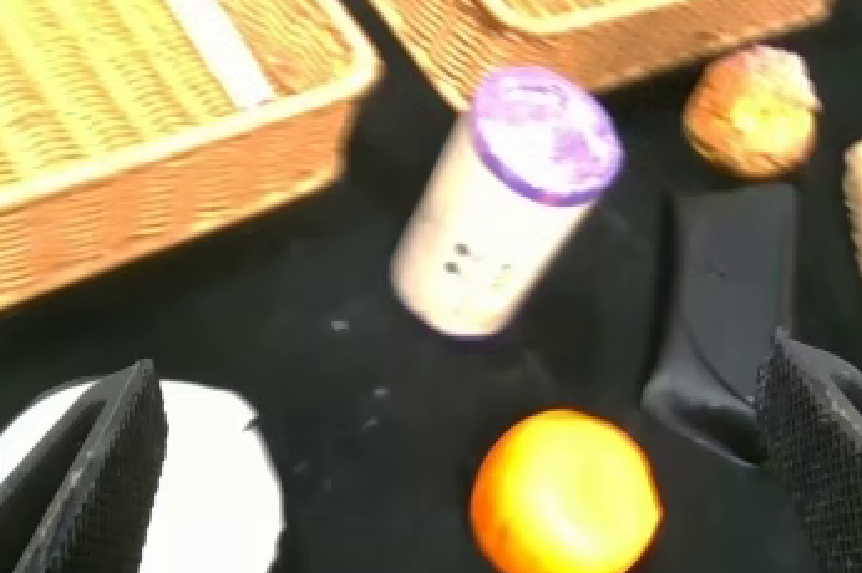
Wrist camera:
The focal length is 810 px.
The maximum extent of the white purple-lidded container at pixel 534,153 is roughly 12.0 cm.
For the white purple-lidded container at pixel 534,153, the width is 5.9 cm.
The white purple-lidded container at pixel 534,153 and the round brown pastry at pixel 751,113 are 26.1 cm apart.
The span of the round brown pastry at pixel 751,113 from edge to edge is 7.9 cm.
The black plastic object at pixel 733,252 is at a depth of 43.5 cm.
